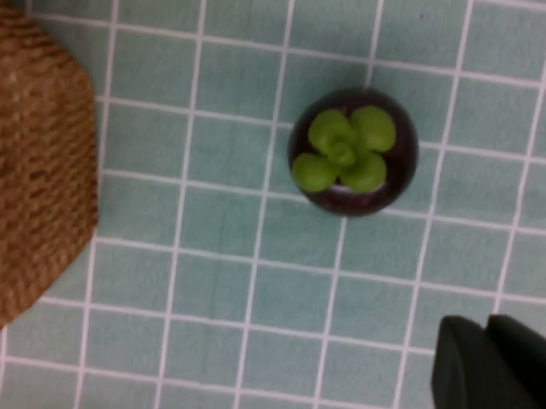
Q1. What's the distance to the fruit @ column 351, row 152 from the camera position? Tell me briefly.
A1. It's about 0.239 meters away.

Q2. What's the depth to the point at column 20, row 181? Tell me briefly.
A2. I'd estimate 0.216 meters.

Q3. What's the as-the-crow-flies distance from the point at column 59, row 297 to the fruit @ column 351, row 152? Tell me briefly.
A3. approx 0.198 meters

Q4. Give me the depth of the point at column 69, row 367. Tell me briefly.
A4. About 0.321 meters.

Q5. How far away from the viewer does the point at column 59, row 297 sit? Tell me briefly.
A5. Maybe 0.315 meters.

